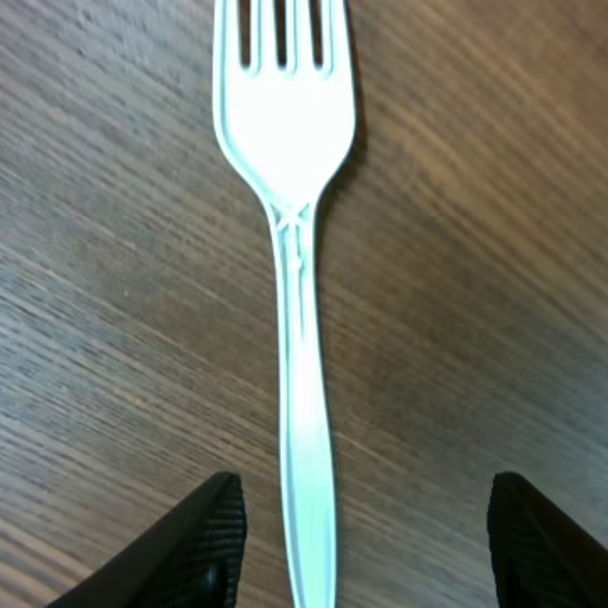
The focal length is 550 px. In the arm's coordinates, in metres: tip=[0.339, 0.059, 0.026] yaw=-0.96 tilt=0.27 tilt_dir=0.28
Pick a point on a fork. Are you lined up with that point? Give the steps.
Fork: pixel (282, 102)
Going straight down, the gripper lands at: (353, 410)
Gap right in the picture ≈ -0.015 m
Gap up in the picture ≈ 0.069 m
Picture right, in the arm's axes = (cos(yaw), sin(yaw)) = (cos(-0.96), sin(-0.96)) = (0.574, -0.819)
Picture up, in the arm's axes = (-sin(yaw), cos(yaw)) = (0.819, 0.574)
Move = gap right × picture right + gap up × picture up = -0.015 × (0.574, -0.819) + 0.069 × (0.819, 0.574) = (0.048, 0.052) m
New position = tip + move = (0.339, 0.059) + (0.048, 0.052) = (0.387, 0.111) m
Length of the move = √(0.048² + 0.052²) = 0.071 m
Lined up (within 0.02 m)? 0.071 ≥ 0.02, so no
